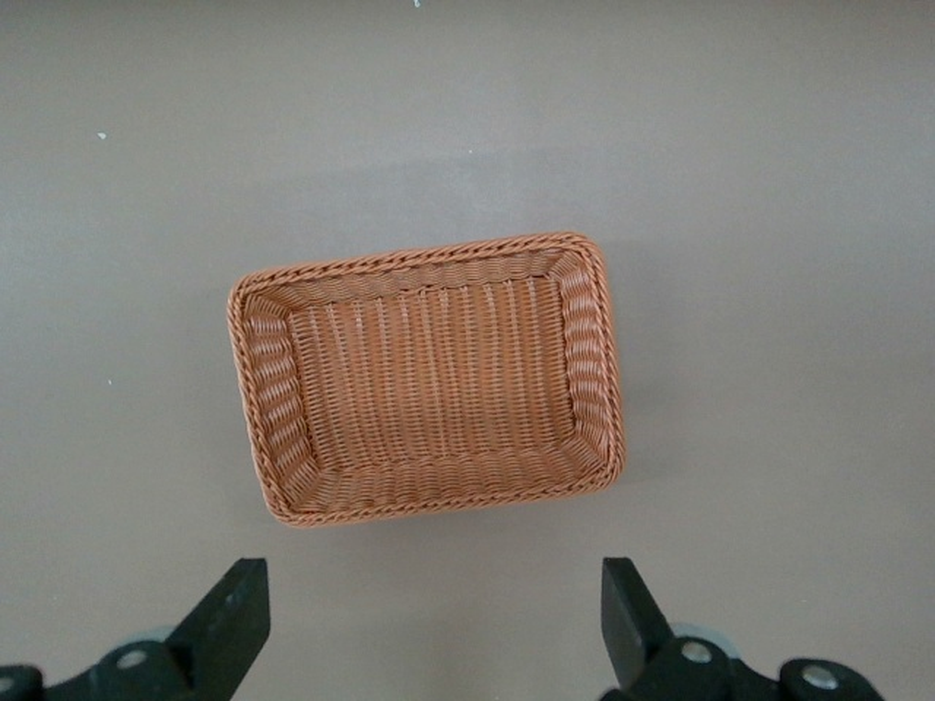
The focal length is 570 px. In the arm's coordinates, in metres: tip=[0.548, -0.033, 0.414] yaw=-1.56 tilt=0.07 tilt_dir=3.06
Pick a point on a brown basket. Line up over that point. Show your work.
Brown basket: pixel (420, 380)
Going straight down, the gripper lands at: (464, 356)
Offset right in the picture ≈ -0.044 m
Offset up in the picture ≈ -0.023 m
Picture right, in the arm's axes = (cos(yaw), sin(yaw)) = (cos(-1.56), sin(-1.56)) = (0.011, -1.000)
Picture up, in the arm's axes = (-sin(yaw), cos(yaw)) = (1.000, 0.011)
Move = offset right * picture right + offset up * picture up = -0.044 * (0.011, -1.000) + (-0.023) * (1.000, 0.011) = (-0.023, 0.044) m
Target = tip + move = (0.548, -0.033) + (-0.023, 0.044) = (0.525, 0.011) m
Distance to move = sqrt((-0.023)^2 + 0.044^2) = 0.050 m
Lined up before the move (within 0.02 m)? 0.050 >= 0.02, so no
